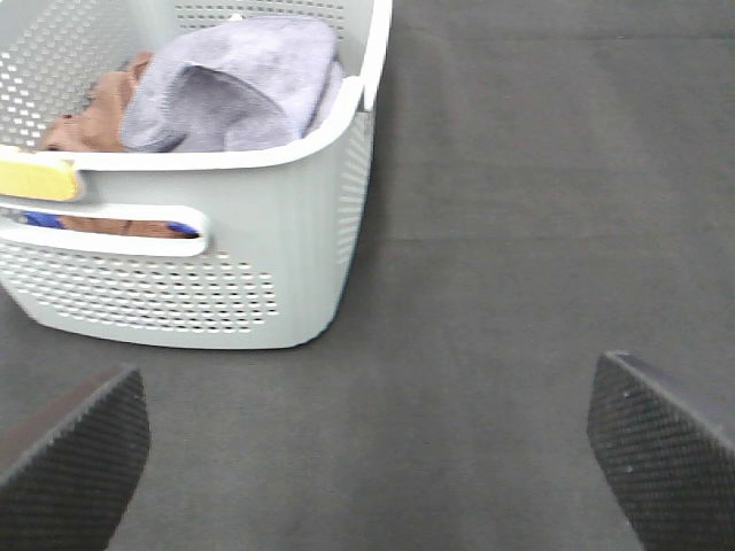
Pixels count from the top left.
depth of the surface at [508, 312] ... 42.9 centimetres
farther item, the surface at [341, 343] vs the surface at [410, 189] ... The surface at [410, 189]
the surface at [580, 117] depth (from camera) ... 57.8 centimetres
